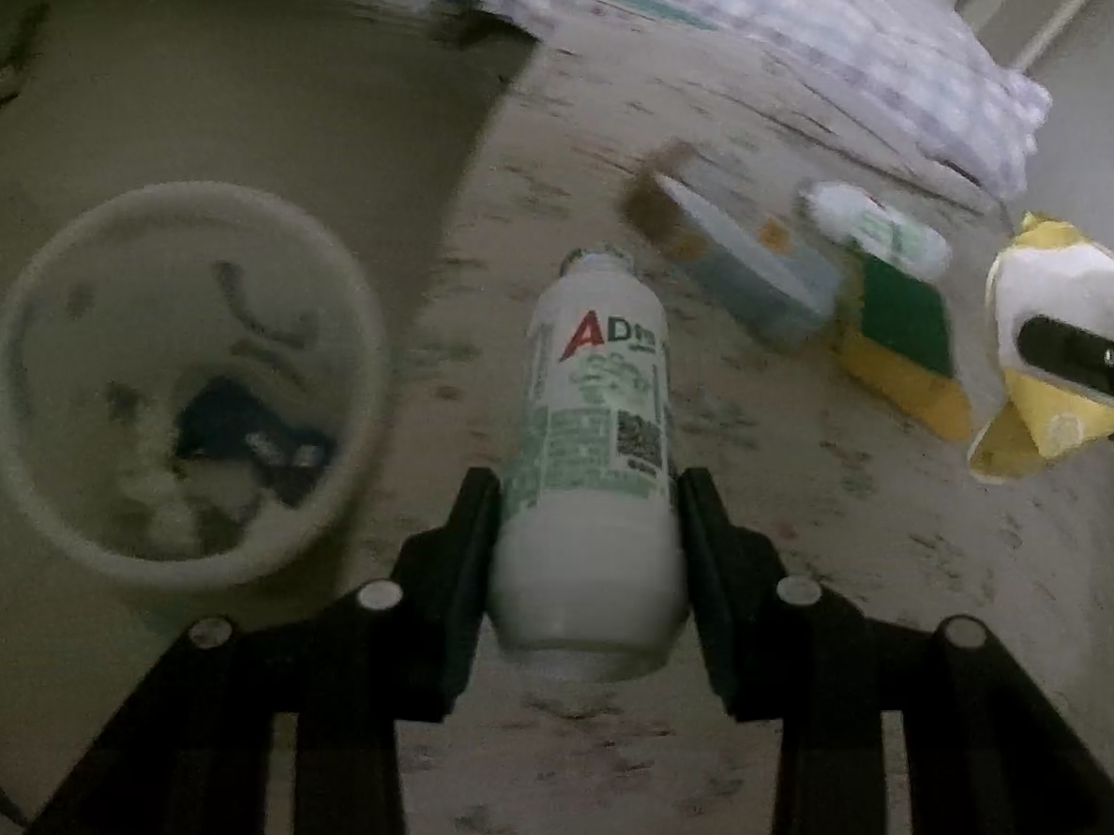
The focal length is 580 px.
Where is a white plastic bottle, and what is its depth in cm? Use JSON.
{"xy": [596, 428], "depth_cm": 10.9}
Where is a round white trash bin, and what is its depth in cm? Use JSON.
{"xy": [184, 381], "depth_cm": 31.4}
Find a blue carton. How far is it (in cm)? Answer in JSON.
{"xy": [742, 264], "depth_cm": 26.7}
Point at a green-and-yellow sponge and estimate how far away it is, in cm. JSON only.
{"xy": [906, 325], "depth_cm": 26.6}
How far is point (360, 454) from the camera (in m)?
0.201
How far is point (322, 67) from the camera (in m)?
0.717
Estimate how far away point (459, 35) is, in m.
0.853
